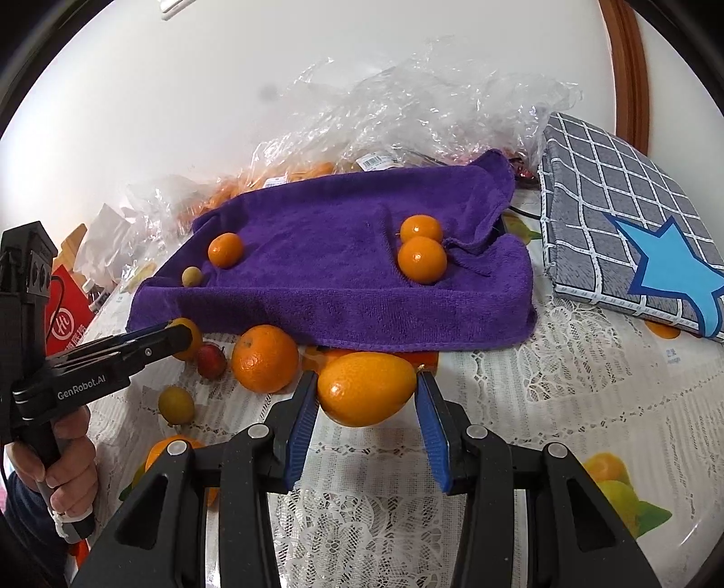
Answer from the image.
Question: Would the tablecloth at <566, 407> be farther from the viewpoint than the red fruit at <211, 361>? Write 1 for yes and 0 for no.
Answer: 0

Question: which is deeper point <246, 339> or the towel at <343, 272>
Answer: The towel at <343, 272>

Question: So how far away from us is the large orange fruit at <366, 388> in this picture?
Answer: 10 cm

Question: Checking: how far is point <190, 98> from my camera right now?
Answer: 35 cm

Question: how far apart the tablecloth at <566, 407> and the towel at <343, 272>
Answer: 18 cm

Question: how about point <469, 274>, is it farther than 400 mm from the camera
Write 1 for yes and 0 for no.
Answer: 0

